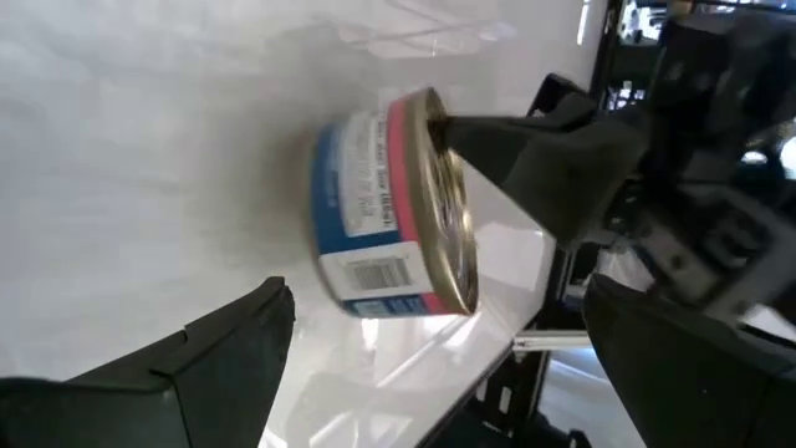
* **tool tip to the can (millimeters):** 39
